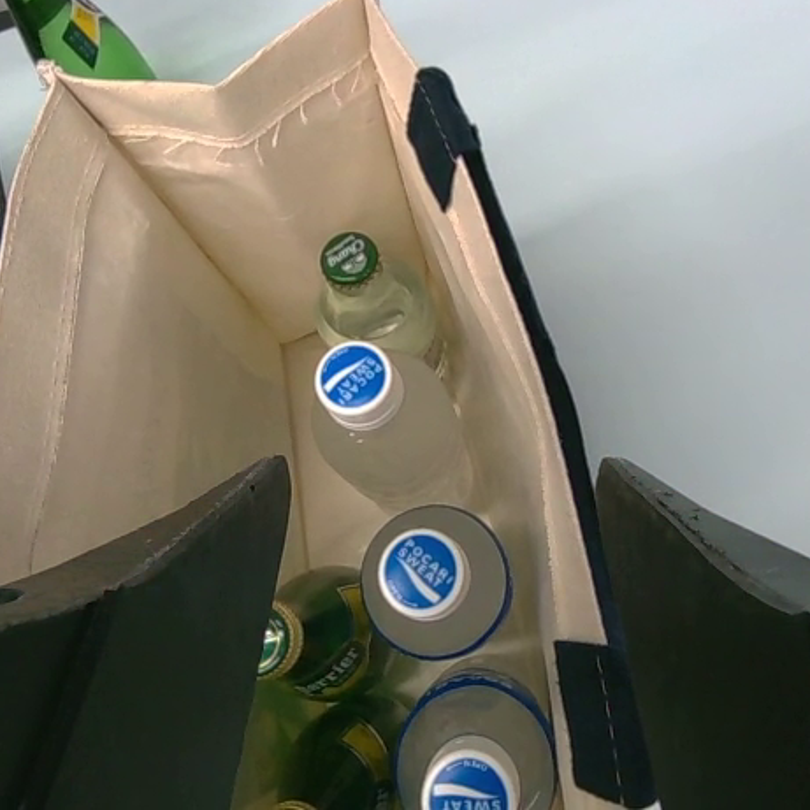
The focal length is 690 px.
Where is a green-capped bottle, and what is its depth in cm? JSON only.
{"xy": [347, 260], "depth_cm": 31.5}
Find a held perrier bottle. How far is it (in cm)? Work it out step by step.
Location: (71, 20)
Edge pixels: (37, 59), (89, 2)
Span in pixels = √((89 − 37)² + (59 − 2)²) = 77 px
True span ≈ 5.5 cm
Depth = focal length × true span ÷ span in pixels = 690 × 5.5 ÷ 77 = 49.3 cm
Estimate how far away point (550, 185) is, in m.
0.508
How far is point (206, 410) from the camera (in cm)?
34.0
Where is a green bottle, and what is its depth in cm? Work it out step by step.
Location: (317, 642)
Edge pixels: (291, 580), (338, 698)
Span in pixels = √((338 − 291)² + (698 − 580)²) = 127 px
True span ≈ 5.8 cm
Depth = focal length × true span ÷ span in pixels = 690 × 5.8 ÷ 127 = 31.5 cm
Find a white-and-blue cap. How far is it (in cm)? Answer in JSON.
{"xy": [355, 380], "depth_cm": 25.6}
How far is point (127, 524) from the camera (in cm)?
25.8
